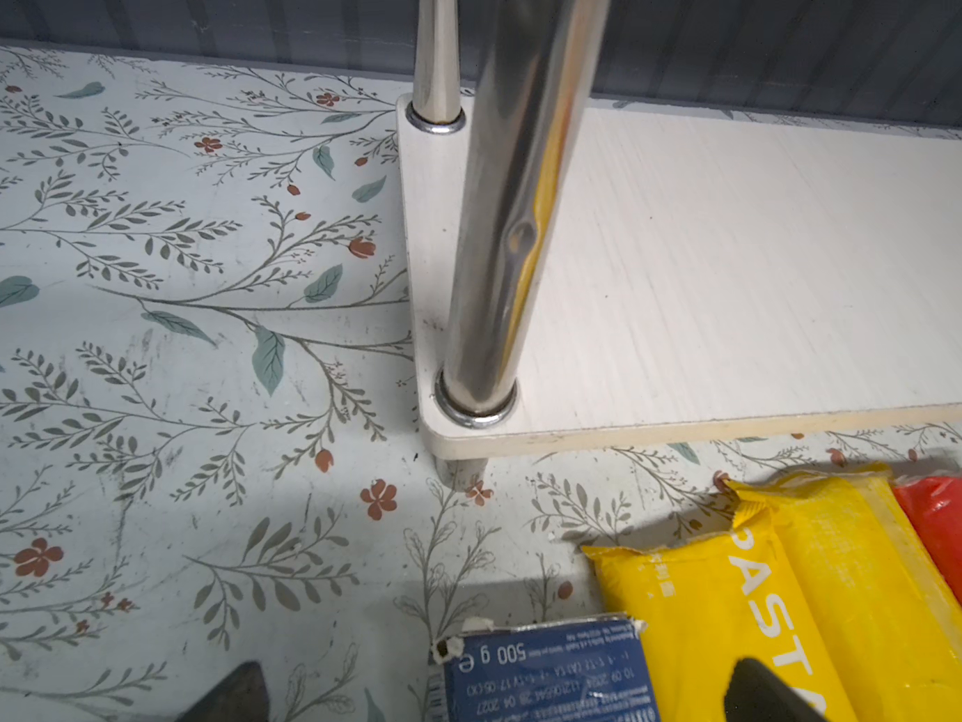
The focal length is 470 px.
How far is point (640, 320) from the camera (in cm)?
19.9
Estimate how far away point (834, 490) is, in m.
0.22
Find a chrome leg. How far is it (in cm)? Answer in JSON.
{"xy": [535, 79], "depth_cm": 7.8}
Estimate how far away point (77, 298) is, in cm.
23.3
